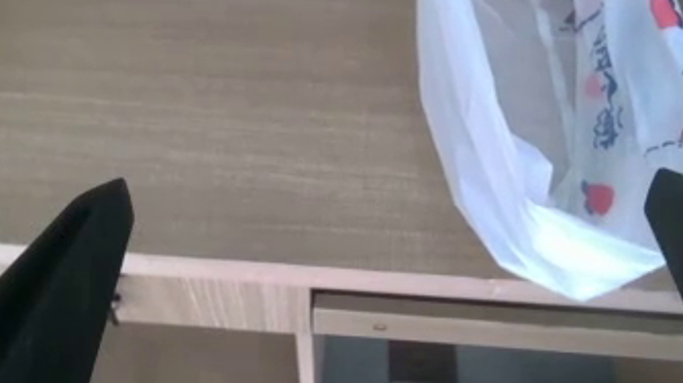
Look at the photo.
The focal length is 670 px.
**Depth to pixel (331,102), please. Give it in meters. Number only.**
0.512

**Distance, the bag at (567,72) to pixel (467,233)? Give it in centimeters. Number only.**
17.5

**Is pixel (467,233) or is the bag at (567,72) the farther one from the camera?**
bag at (567,72)

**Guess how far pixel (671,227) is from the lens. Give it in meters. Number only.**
0.121

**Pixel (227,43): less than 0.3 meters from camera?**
No

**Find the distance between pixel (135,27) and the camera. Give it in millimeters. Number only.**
550

